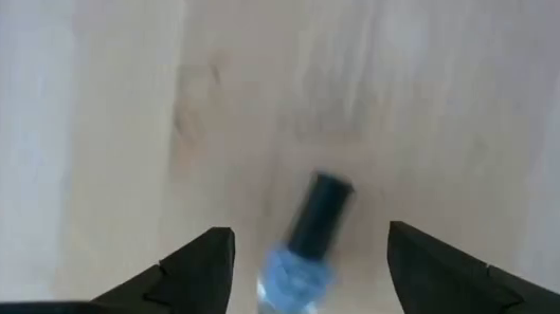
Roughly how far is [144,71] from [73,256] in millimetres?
87

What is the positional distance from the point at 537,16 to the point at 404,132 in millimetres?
57

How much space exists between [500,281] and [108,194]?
5.53 inches

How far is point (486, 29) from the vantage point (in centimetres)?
12.0

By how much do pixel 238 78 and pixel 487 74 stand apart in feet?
0.293

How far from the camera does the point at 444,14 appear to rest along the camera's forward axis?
0.400ft

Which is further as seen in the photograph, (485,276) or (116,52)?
(116,52)

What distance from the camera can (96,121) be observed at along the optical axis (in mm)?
143

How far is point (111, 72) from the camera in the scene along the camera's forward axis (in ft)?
0.461

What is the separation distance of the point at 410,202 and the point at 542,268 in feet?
0.172

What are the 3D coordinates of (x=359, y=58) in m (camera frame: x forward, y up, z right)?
(0.127, 0.036, 0.029)

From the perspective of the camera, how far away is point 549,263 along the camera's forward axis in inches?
4.78

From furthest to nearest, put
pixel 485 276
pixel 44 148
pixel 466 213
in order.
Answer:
pixel 44 148 > pixel 466 213 > pixel 485 276

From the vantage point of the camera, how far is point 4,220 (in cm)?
15.2

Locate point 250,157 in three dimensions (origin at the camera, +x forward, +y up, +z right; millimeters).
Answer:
(135, 0, -12)

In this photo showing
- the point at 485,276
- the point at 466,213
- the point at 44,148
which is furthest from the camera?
the point at 44,148

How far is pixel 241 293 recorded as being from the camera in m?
0.139

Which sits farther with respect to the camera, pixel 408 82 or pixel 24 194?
pixel 24 194

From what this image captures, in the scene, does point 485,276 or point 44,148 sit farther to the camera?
point 44,148

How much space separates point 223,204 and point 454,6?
0.111 meters

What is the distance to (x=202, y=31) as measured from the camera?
13.4 centimetres

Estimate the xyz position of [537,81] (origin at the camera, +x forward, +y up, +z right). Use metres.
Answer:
(0.119, 0.026, 0.089)

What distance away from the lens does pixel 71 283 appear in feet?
0.491
